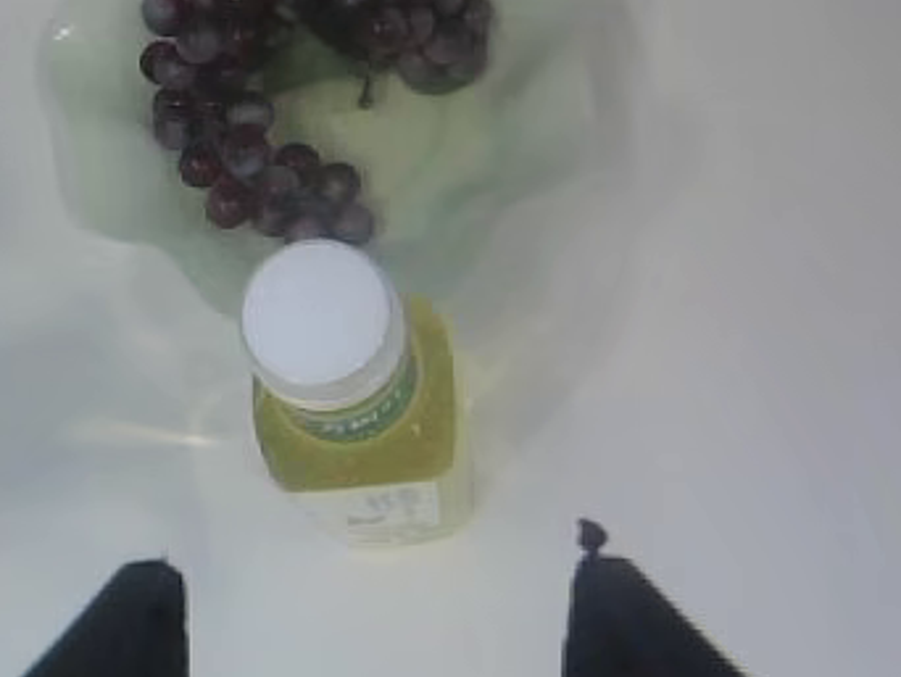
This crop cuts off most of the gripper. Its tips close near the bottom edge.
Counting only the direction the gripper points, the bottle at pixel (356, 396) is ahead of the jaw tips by 194 mm.
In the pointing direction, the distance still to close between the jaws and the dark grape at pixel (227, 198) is 409 mm.
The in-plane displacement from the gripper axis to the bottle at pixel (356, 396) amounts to 2 mm left and 63 mm down.
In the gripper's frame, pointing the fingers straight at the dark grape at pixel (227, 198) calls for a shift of 55 mm left and 73 mm down.
